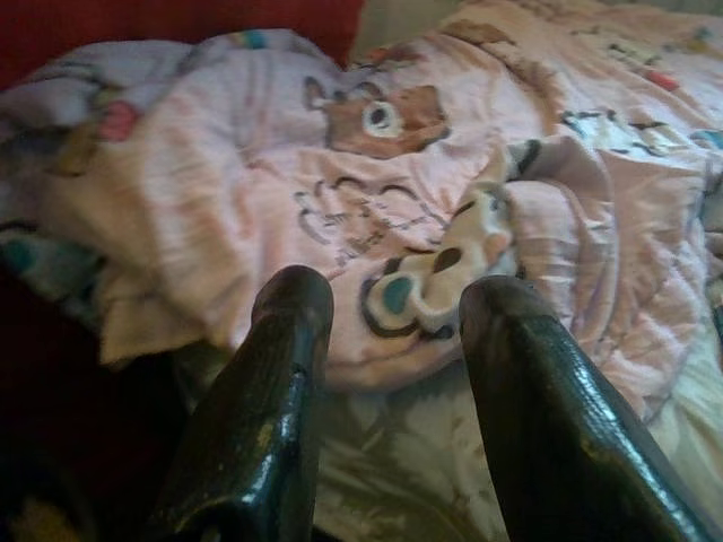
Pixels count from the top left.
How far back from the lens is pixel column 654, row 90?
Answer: about 31 in
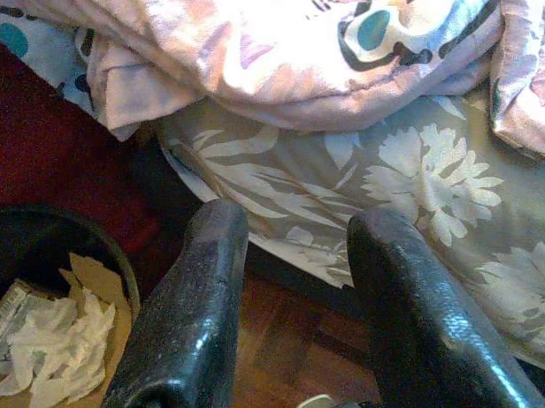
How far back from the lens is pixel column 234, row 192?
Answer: about 15 in
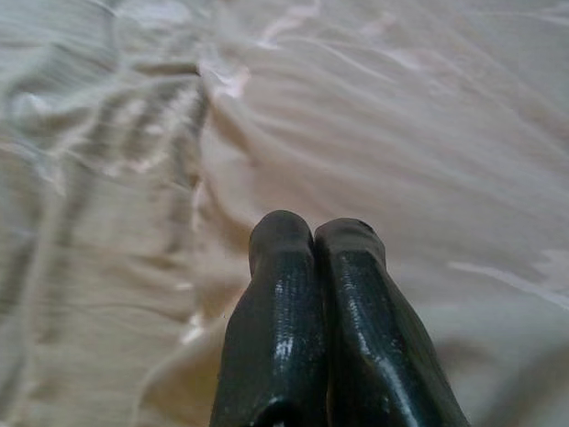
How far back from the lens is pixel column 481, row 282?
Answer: about 7 in
